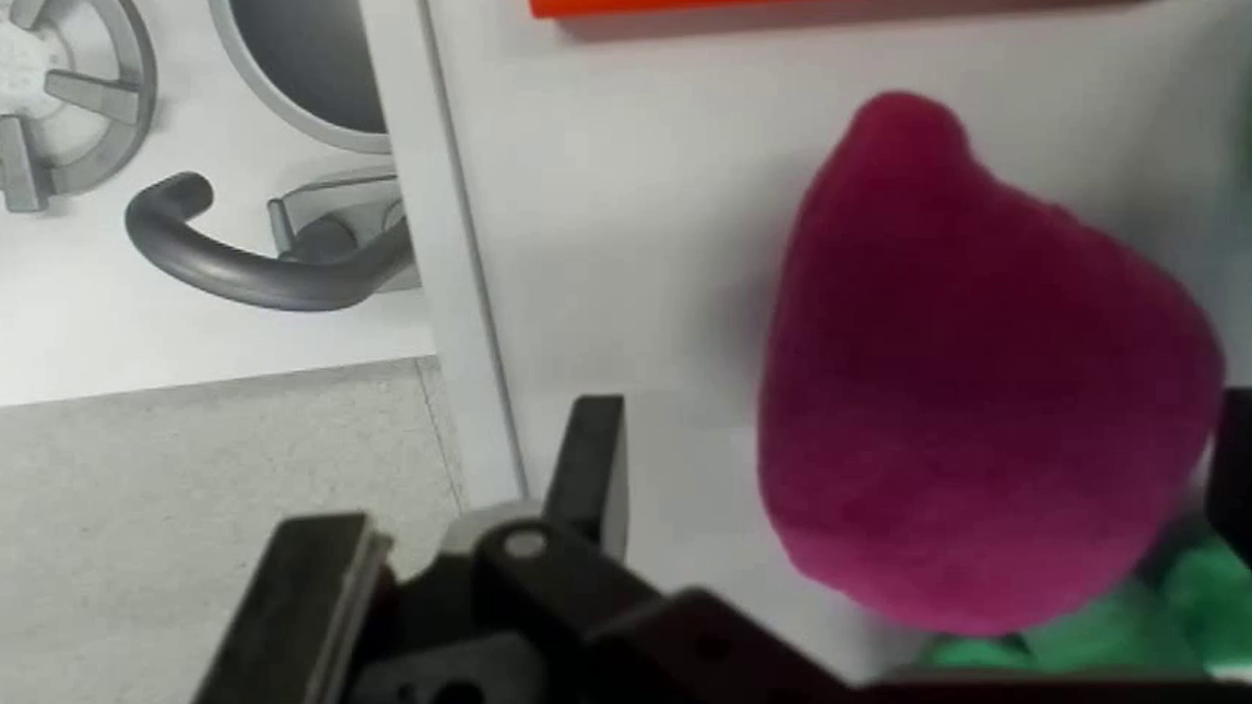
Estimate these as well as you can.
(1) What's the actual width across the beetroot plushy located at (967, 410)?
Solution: Roughly 5.8 cm.
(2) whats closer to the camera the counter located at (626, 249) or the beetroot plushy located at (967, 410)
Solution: The beetroot plushy.
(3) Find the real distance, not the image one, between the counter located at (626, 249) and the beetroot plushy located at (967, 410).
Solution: Roughly 6.0 cm.
